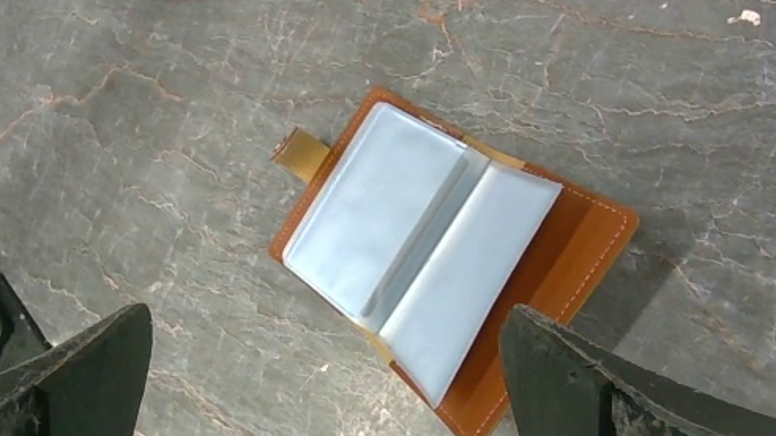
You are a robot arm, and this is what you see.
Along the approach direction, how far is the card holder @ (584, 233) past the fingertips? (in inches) The card holder @ (584, 233) is 2.4 inches ahead.
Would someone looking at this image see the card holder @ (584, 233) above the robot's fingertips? Yes.
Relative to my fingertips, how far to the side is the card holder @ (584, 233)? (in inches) I'd say 3.7 inches right.
